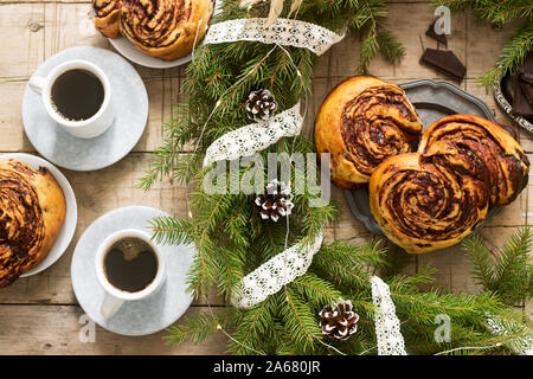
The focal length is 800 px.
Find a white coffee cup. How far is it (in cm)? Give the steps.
Position in the image: (115, 291)
Edge pixels: (108, 318), (141, 231)
Size in the image = √((141 - 108)² + (318 - 231)²) = 93 px
Actual size ≈ 8.9 cm
Distance = focal length × actual size / size in the image = 800 × 8.9 / 93 = 76.6 cm
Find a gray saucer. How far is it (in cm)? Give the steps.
Position in the image: (140, 309)
Edge pixels: (90, 225), (169, 325)
Size in the image = √((169 - 90)² + (325 - 225)²) = 127 px
Actual size ≈ 12.9 cm
Distance = focal length × actual size / size in the image = 800 × 12.9 / 127 = 81.3 cm
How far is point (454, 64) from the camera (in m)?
0.830
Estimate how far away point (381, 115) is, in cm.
76.7
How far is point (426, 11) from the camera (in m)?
0.836
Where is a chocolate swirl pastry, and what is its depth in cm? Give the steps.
Position in the image: (447, 182)
Edge pixels: (380, 225), (514, 140)
Size in the image = √((514 - 380)² + (225 - 140)²) = 159 px
Actual size ≈ 15.0 cm
Distance = focal length × actual size / size in the image = 800 × 15.0 / 159 = 75.5 cm
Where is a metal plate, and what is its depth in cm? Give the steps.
Position in the image: (428, 113)
Edge pixels: (357, 218), (457, 87)
Size in the image = √((457 - 357)² + (218 - 87)²) = 165 px
Actual size ≈ 17.0 cm
Distance = focal length × actual size / size in the image = 800 × 17.0 / 165 = 82.4 cm
